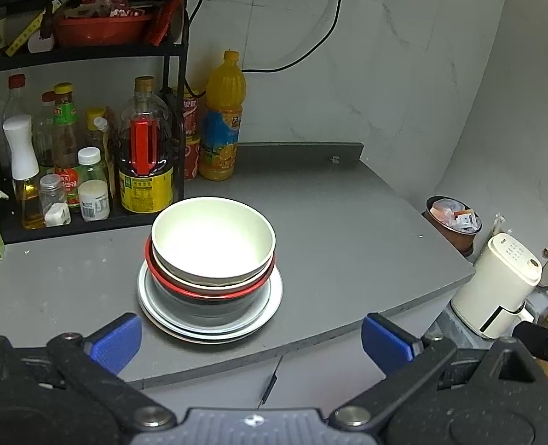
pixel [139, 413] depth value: 5.7 centimetres
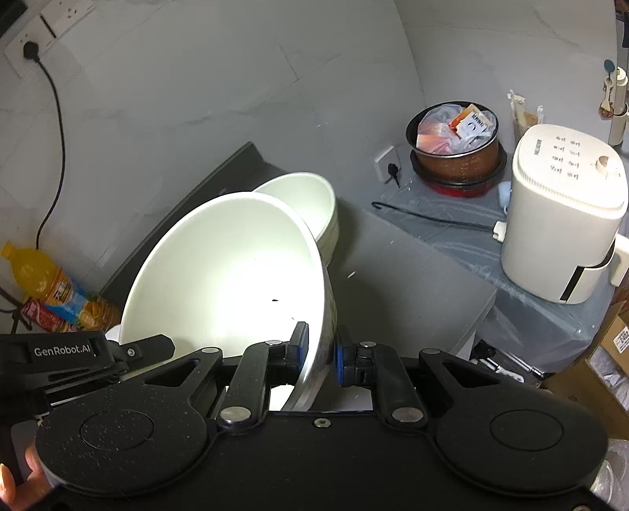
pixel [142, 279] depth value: 16.6 centimetres
